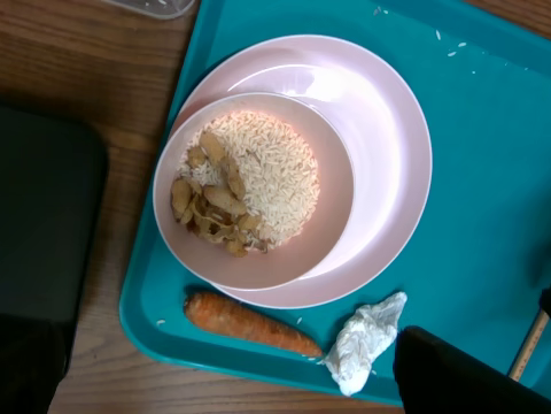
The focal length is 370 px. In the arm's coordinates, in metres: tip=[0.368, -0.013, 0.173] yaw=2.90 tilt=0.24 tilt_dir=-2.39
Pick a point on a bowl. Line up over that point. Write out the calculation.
Bowl: pixel (254, 271)
Spot straight below the gripper: (198, 205)
Gap right in the image ≈ 0.036 m
Gap up in the image ≈ -0.046 m
Image right, in the arm's axes = (cos(yaw), sin(yaw)) = (cos(2.90), sin(2.90)) = (-0.971, 0.239)
Image up, in the arm's axes = (-sin(yaw), cos(yaw)) = (-0.239, -0.971)
Move = gap right × image right + gap up × image up = 0.036 × (-0.971, 0.239) + (-0.046) × (-0.239, -0.971) = (-0.024, 0.053) m
Goal = tip + move = (0.368, -0.013) + (-0.024, 0.053) = (0.344, 0.040) m
Distance to move = √((-0.024)² + 0.053²) = 0.058 m
Lined up already (within 0.02 m)? 0.058 ≥ 0.02, so no
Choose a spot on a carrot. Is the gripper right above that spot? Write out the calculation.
Carrot: pixel (220, 316)
Spot straight below the gripper: (198, 205)
Gap right in the image ≈ 0.015 m
Gap up in the image ≈ -0.084 m
Image right, in the arm's axes = (cos(yaw), sin(yaw)) = (cos(2.90), sin(2.90)) = (-0.971, 0.239)
Image up, in the arm's axes = (-sin(yaw), cos(yaw)) = (-0.239, -0.971)
Move = gap right × image right + gap up × image up = 0.015 × (-0.971, 0.239) + (-0.084) × (-0.239, -0.971) = (0.006, 0.085) m
Goal = tip + move = (0.368, -0.013) + (0.006, 0.085) = (0.374, 0.072) m
Distance to move = √(0.006² + 0.085²) = 0.085 m
Lined up (within 0.02 m)? 0.085 ≥ 0.02, so no
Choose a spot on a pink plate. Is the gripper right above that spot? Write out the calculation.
Pink plate: pixel (317, 69)
Spot straight below the gripper: (198, 205)
Gap right in the image ≈ 0.081 m
Gap up in the image ≈ 0.084 m
Image right, in the arm's axes = (cos(yaw), sin(yaw)) = (cos(2.90), sin(2.90)) = (-0.971, 0.239)
Image up, in the arm's axes = (-sin(yaw), cos(yaw)) = (-0.239, -0.971)
Move = gap right × image right + gap up × image up = 0.081 × (-0.971, 0.239) + 0.084 × (-0.239, -0.971) = (-0.099, -0.062) m
Goal = tip + move = (0.368, -0.013) + (-0.099, -0.062) = (0.269, -0.075) m
Distance to move = √((-0.099)² + (-0.062)²) = 0.117 m
Lined up (within 0.02 m)? 0.117 ≥ 0.02, so no
